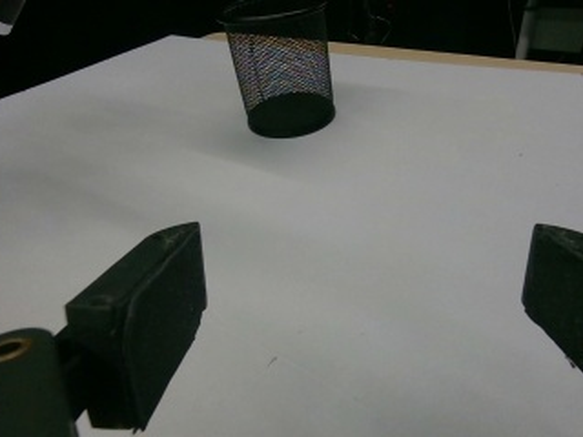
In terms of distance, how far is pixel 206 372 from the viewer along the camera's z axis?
7.42 inches

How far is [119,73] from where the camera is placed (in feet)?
1.798

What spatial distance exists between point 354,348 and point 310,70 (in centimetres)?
22.4

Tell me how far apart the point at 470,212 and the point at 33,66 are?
134.1cm

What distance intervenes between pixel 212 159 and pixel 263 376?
206 millimetres

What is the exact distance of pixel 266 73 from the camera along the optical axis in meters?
0.313

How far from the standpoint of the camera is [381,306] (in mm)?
198

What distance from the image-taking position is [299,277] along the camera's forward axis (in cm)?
22.2

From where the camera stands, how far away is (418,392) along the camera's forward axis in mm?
162

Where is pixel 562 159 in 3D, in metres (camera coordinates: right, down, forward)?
(0.193, -0.042, 0.265)

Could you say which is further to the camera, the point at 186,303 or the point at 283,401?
the point at 283,401

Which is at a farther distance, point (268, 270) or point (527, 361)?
point (268, 270)

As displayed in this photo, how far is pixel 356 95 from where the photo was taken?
1.296ft

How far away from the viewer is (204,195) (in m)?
0.299

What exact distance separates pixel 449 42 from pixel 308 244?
72.21 inches

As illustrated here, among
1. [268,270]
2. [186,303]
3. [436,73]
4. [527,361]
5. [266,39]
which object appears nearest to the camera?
[186,303]

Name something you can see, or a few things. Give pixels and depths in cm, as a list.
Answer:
- cup [281,70]: 31.0 cm

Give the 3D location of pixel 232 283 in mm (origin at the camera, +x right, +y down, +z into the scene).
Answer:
(-33, 37, 228)
